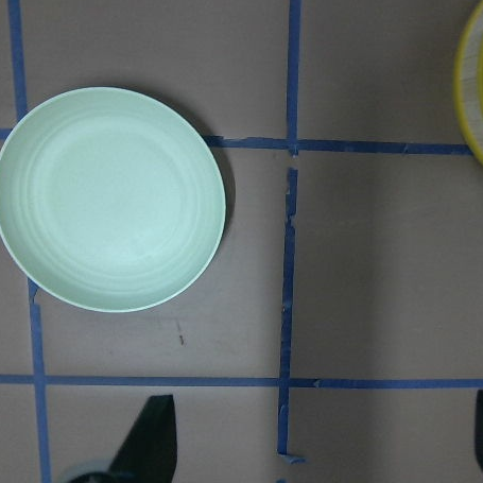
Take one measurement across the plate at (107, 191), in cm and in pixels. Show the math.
Real size ≈ 20.0 cm
Opposite edges: (108, 88), (108, 311)
Size in the image = 311 - 88 = 223 px
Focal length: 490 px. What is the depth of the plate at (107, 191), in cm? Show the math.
Distance from the camera = focal length * real size / size in the image = 490 * 20.0 / 223 = 43.9 cm
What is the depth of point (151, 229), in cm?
45.9
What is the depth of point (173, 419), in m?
0.15
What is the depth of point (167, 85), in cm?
44.0
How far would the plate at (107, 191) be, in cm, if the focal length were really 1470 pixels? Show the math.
Distance from the camera = focal length * real size / size in the image = 1470 * 20.0 / 223 = 131.8 cm
